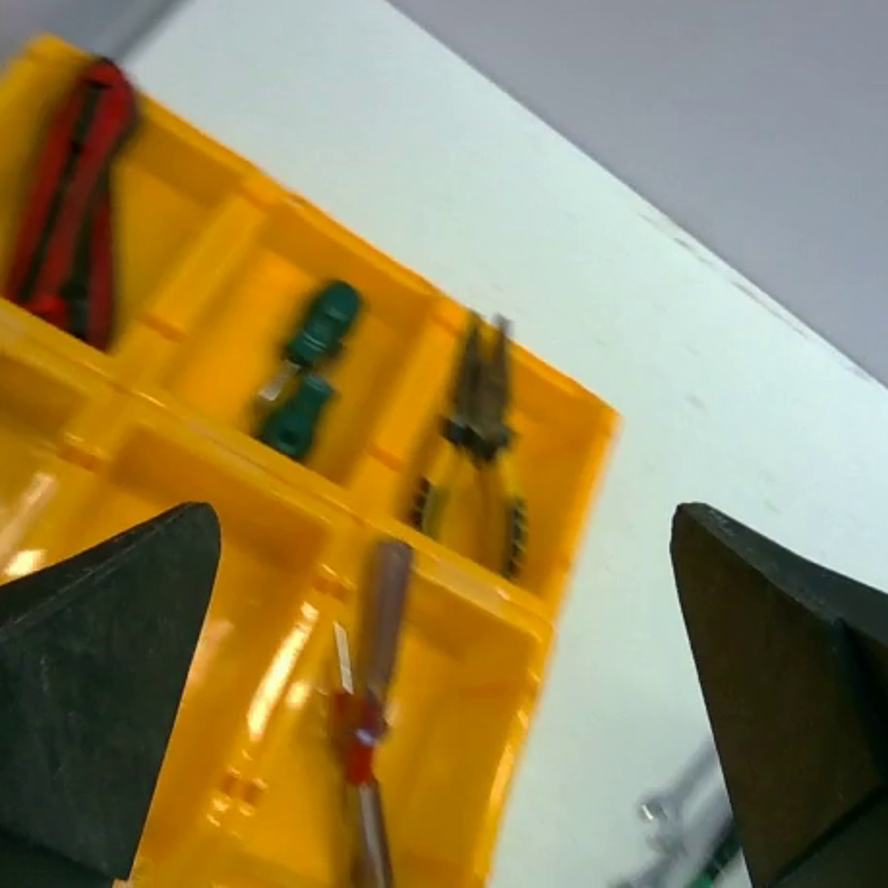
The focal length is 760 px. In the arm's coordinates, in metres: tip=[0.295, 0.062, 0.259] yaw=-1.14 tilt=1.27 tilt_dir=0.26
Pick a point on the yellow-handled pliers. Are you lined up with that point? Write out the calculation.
Yellow-handled pliers: pixel (476, 432)
Going straight down, the gripper lands at: (205, 629)
Offset right in the picture ≈ 0.131 m
Offset up in the picture ≈ 0.113 m
Picture right, in the arm's axes = (cos(yaw), sin(yaw)) = (cos(-1.14), sin(-1.14)) = (0.418, -0.909)
Picture up, in the arm's axes = (-sin(yaw), cos(yaw)) = (0.909, 0.418)
Move = offset right · picture right + offset up · picture up = 0.131 · (0.418, -0.909) + 0.113 · (0.909, 0.418) = (0.157, -0.072) m
New position = tip + move = (0.295, 0.062) + (0.157, -0.072) = (0.452, -0.010) m
Distance to move = √(0.157² + (-0.072)²) = 0.173 m
Lined up (within 0.02 m)? 0.173 ≥ 0.02, so no
